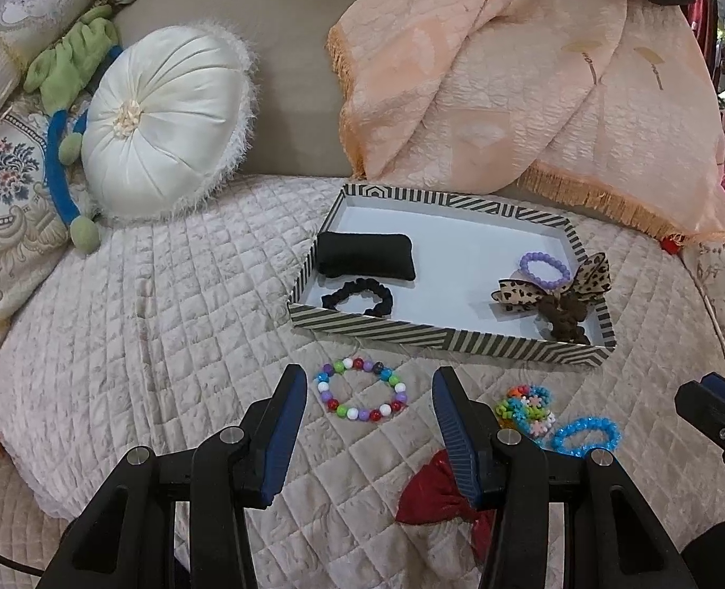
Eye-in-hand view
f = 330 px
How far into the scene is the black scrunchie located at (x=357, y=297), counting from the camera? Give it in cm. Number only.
34.5

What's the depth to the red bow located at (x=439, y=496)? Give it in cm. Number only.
19.3

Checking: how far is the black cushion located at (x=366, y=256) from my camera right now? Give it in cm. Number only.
34.8

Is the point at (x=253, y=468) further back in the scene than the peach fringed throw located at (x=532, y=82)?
no

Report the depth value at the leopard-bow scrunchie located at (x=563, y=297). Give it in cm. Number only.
31.0

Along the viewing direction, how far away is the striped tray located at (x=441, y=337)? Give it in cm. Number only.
28.4

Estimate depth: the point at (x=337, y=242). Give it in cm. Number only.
35.2

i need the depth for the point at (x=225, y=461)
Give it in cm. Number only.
6.6

